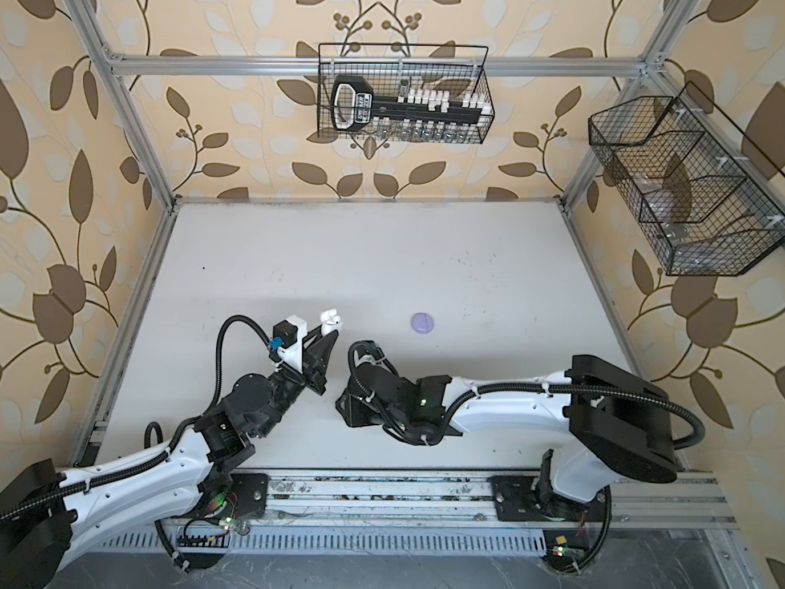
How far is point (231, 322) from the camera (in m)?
0.68
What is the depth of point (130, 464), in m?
0.52
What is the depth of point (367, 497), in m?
0.76
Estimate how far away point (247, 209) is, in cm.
122.2
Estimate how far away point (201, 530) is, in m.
0.74
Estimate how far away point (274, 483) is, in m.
0.77
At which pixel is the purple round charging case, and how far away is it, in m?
(423, 323), 0.964 m
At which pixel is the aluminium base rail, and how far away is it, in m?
(294, 500), 0.763 m
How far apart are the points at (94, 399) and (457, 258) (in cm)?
91.3
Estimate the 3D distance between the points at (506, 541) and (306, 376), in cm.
45.2
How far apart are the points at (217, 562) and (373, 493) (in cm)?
28.0
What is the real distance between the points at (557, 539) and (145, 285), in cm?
103.2
